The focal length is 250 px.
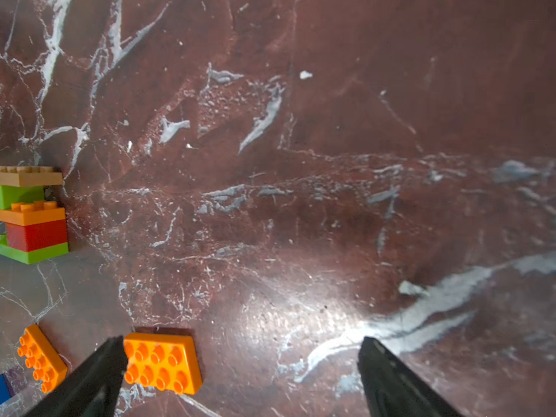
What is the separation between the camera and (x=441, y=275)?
117 millimetres

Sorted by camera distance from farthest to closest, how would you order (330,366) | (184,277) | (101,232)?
1. (101,232)
2. (184,277)
3. (330,366)

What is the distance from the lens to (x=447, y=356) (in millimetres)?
120

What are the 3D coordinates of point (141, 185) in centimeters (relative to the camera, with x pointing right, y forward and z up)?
(-9.6, 16.5, 1.5)

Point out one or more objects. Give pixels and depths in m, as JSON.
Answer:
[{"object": "orange brick", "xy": [163, 363], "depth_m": 0.166}, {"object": "tabletop", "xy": [315, 178], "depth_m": 0.128}]

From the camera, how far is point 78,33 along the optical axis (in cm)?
16.8

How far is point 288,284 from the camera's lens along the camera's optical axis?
0.457 ft

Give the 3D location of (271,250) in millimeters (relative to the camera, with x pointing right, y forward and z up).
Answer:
(-4, 140, -21)

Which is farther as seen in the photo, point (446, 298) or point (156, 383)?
point (156, 383)

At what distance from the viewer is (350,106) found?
0.119 meters

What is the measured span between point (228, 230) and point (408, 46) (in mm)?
115

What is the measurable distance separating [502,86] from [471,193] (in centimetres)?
3.6

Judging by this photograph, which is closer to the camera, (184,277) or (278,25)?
(278,25)

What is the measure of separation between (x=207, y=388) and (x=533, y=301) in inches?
6.83

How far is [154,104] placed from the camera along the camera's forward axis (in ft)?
0.502

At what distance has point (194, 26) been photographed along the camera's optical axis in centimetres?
13.7

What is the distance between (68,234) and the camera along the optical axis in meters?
0.202

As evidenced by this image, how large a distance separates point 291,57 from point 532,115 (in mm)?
92
